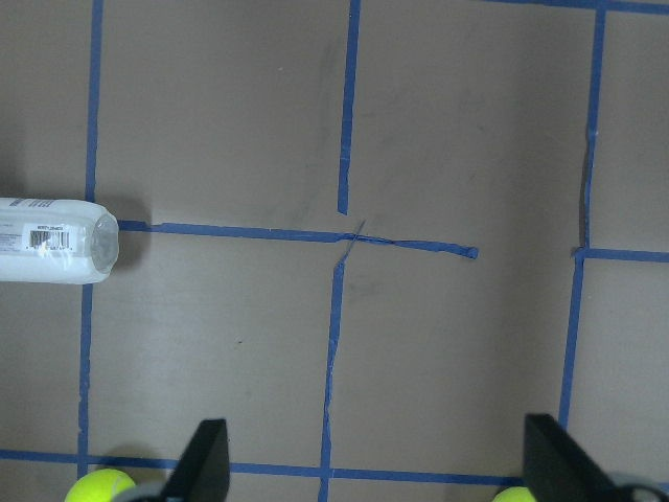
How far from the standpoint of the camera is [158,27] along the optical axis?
457 millimetres

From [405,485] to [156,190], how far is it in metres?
0.382

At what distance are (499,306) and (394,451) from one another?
0.178 meters

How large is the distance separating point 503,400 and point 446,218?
7.51 inches

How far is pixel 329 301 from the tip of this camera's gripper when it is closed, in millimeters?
316

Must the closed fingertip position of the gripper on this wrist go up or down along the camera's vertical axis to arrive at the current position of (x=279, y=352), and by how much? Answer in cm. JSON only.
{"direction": "down", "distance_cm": 4.1}

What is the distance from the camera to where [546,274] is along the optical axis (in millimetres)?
478

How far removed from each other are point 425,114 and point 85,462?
48.0 centimetres

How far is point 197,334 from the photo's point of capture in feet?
1.561

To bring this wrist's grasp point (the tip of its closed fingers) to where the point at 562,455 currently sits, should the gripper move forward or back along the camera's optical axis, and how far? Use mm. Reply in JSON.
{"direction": "back", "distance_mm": 40}

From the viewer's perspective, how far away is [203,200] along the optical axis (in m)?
0.468

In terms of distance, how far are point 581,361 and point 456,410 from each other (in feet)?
0.441

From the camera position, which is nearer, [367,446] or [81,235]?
[81,235]

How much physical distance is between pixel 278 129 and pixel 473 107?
0.188 meters

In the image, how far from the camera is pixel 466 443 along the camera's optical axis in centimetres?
48.6

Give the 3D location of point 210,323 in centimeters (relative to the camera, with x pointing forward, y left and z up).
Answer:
(47.5, 12.3, -6.9)

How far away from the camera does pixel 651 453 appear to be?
0.490 m

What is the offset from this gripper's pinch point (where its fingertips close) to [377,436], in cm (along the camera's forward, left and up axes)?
(32.4, -3.0, -12.6)

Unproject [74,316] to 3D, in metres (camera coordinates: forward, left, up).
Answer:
(0.473, 0.255, -0.062)

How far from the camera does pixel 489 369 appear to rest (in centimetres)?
48.2

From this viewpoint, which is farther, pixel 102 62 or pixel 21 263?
pixel 102 62

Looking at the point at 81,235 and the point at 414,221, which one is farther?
the point at 414,221

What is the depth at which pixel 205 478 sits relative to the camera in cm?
12.2

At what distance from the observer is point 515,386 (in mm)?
484

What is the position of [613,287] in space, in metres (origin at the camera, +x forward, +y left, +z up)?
(0.480, -0.274, -0.034)
